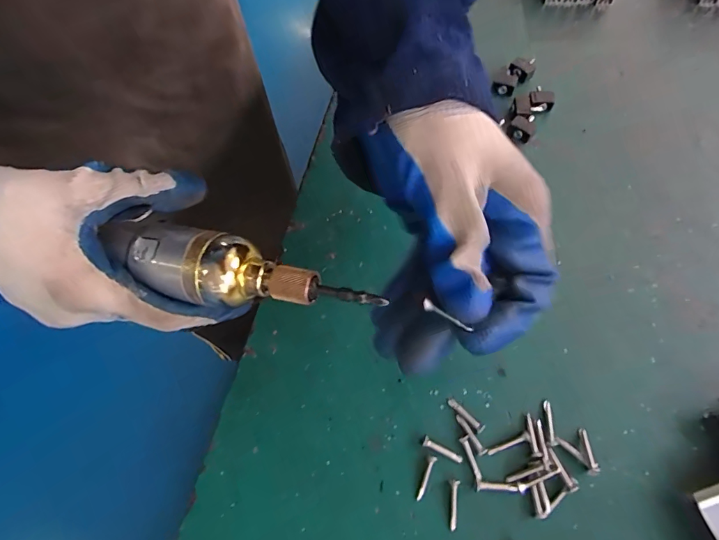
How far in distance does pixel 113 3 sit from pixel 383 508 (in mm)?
403

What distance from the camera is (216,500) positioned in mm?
238

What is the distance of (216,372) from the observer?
1726 mm

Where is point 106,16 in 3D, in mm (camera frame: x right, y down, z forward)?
(-195, -196, 323)

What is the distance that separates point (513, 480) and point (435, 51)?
0.730ft

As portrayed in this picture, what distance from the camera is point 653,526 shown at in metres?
0.226

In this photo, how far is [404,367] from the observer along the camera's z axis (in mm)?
193

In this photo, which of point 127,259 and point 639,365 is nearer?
point 127,259

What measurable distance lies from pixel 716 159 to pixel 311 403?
354 mm

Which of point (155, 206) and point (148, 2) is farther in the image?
point (148, 2)

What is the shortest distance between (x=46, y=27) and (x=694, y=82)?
0.510m

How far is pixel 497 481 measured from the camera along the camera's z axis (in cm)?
23.6

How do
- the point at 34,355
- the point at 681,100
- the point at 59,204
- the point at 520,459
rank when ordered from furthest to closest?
the point at 34,355 → the point at 681,100 → the point at 520,459 → the point at 59,204

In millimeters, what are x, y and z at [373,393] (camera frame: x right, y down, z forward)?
(8, 77, 260)

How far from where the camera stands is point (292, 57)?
2.453 feet

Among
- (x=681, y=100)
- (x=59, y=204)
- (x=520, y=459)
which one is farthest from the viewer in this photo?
(x=681, y=100)

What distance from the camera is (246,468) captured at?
244mm

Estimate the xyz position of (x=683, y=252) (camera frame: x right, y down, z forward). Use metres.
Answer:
(0.226, -0.012, 0.291)

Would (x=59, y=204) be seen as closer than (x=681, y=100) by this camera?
Yes

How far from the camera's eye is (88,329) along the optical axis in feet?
5.031

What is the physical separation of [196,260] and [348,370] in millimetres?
115

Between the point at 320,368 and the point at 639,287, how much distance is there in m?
0.221

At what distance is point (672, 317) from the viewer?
10.75 inches
